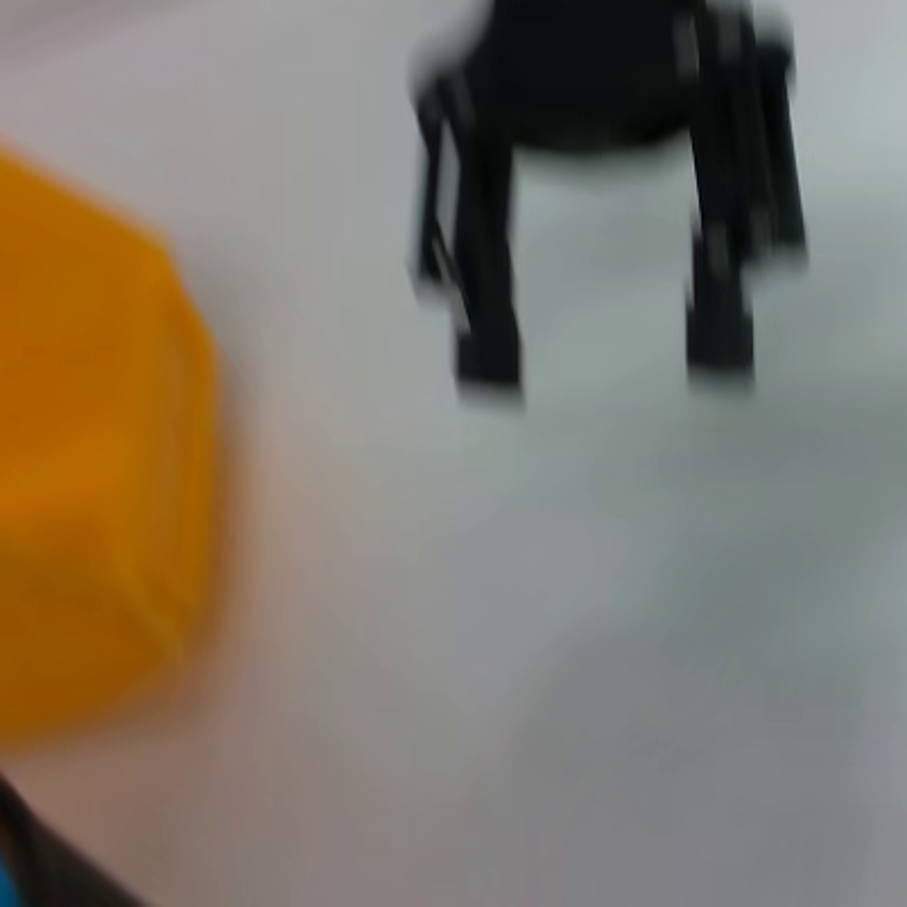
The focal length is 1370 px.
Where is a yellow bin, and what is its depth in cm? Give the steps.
Location: (44, 351)
Edge pixels: (46, 179), (46, 731)
Apparent size = 731 - 179 = 552 px
True size ≈ 16.5 cm
Distance from the camera = focal length · true size / apparent size = 1370 · 16.5 / 552 = 41.0 cm
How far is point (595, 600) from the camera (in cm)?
39.7
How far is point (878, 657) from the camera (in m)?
0.358
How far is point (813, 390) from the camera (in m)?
0.425
